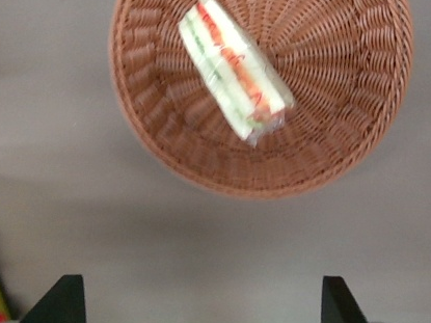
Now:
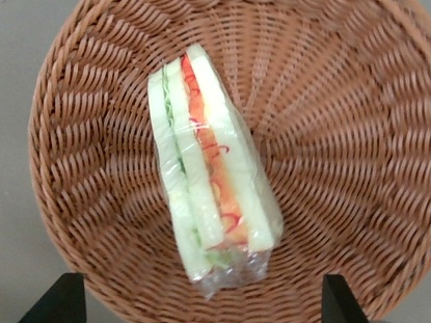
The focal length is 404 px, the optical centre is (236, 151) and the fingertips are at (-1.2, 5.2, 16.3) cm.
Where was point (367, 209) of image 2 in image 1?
[353, 74]
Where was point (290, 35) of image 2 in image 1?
out of view
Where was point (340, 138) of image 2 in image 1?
[320, 29]
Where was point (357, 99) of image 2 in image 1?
out of view
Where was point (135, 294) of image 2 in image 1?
[211, 172]
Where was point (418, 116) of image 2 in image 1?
out of view
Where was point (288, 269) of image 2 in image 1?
[309, 132]
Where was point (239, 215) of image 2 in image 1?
[260, 93]
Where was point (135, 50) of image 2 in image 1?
[163, 7]
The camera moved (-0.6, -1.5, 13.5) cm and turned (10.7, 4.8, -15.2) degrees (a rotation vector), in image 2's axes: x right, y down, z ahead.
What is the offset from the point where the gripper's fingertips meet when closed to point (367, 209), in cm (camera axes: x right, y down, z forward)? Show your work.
In image 1: (353, 74)
Lens distortion: small
Corrected for the turn = (353, 74) rotated by (-10.7, -4.8, 15.2) degrees = (322, 178)
Disparity in x = 322 - 367 = -45 px
Pixels from centre = 322 - 236 = 86 px
Depth = (focal length × move right - pixels from centre × move ahead) / disparity = (404 × (-0.6) - 86 × 13.5) / (-45) = (-242.4 - 1161) / (-45) = -1403.4 / (-45) = 31.2 cm
Right of the camera = (x - centre x) × depth / focal length = (367 - 236) × 31.2 / 404 = 10.1 cm
Down from the camera = (y - centre y) × depth / focal length = (209 - 151) × 31.2 / 404 = 4.5 cm
Offset = (right, down, depth) - fingertips = (10.1, 4.5, 31.2) - (-1.2, 5.2, 16.3) = (11.3, -0.7, 14.9) cm
Between the fingers? no
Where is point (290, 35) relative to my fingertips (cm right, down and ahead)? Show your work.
In image 1: out of view, so can't triangulate
Depth ≈ 28.7 cm
Right of the camera = (x - centre x) × depth / focal length = (290 - 236) × 28.7 / 404 = 3.8 cm
Down from the camera = (y - centre y) × depth / focal length = (35 - 151) × 28.7 / 404 = -8.2 cm
Offset = (right, down, depth) - fingertips = (3.8, -8.2, 28.7) - (-1.2, 5.2, 16.3) = (5.0, -13.4, 12.4) cm
Between the fingers? no
